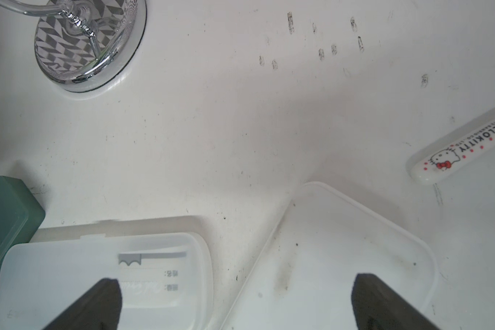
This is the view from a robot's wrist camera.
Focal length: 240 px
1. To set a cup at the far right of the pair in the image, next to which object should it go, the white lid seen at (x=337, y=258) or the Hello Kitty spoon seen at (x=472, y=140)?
the Hello Kitty spoon
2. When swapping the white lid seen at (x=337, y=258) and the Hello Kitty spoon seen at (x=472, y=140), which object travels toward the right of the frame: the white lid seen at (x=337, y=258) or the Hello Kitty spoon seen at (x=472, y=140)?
the white lid
